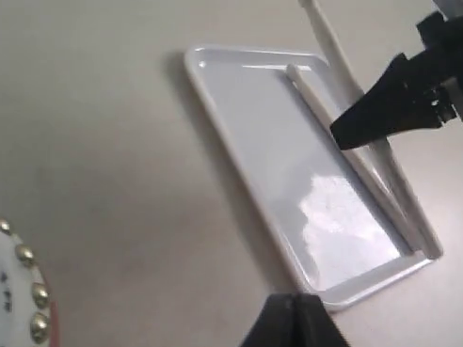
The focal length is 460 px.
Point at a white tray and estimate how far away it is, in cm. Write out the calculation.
Location: (340, 246)
Endpoints: (247, 49), (372, 292)
Size in the image = √((372 - 247)² + (292 - 49)²) = 273 px
Real size ≈ 26.6 cm
Distance = focal length × real size / size in the image = 460 × 26.6 / 273 = 44.8 cm
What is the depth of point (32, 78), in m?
0.327
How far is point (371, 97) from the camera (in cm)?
29.9
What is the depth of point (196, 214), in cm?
34.3
